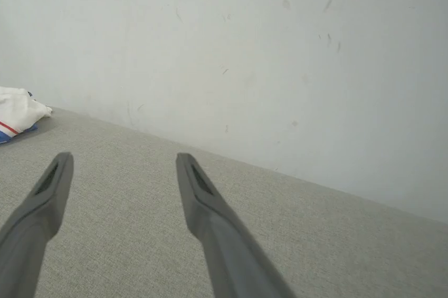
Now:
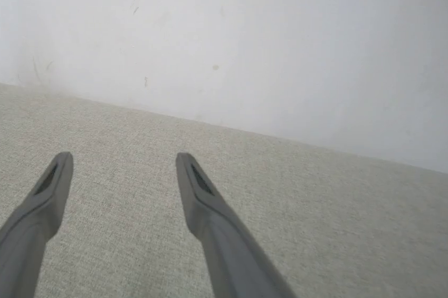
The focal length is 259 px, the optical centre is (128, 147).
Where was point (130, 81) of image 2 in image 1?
[212, 128]
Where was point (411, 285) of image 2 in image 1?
out of view
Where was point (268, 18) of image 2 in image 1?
[347, 88]
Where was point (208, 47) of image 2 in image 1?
[288, 107]
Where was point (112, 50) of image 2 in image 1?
[199, 102]
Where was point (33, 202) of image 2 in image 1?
on the gripper
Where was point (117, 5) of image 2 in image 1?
[208, 67]
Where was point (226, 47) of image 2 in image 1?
[305, 108]
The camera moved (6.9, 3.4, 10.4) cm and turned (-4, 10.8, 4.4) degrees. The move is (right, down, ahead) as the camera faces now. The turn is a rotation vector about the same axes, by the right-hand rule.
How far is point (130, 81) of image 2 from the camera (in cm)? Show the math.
Same point in image 1: (212, 128)
Lens distortion: small
Corrected for the turn = (212, 128) rotated by (4, -10.8, -4.4) degrees = (159, 106)
Disparity in x = 159 - 130 = 29 px
Pixels from centre = 159 - 128 = 31 px
Depth = (focal length · move right - pixels from centre · move ahead) / disparity = (259 · 6.9 - 31 · 10.4) / 29 = (1787.1 - 322.4) / 29 = 1464.7 / 29 = 50.5 cm
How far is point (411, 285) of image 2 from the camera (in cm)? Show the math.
Same point in image 1: out of view, so can't triangulate
Estimated depth ≈ 13.2 cm
